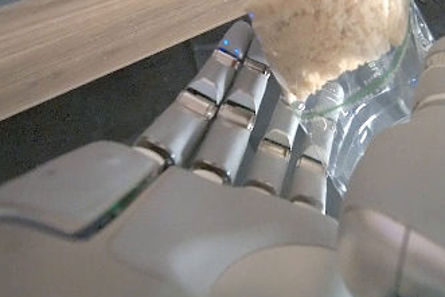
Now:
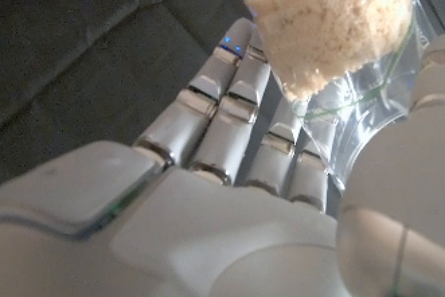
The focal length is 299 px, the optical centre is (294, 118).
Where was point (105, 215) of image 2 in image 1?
on the gripper
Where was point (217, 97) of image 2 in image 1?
on the gripper
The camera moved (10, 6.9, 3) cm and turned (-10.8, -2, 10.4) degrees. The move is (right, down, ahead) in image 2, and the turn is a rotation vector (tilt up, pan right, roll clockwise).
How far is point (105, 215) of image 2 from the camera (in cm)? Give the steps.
In image 1: it moves with the camera, so can't triangulate
Depth: about 6.1 cm
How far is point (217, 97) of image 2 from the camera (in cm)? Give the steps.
In image 1: it moves with the camera, so can't triangulate
Depth: about 11.2 cm
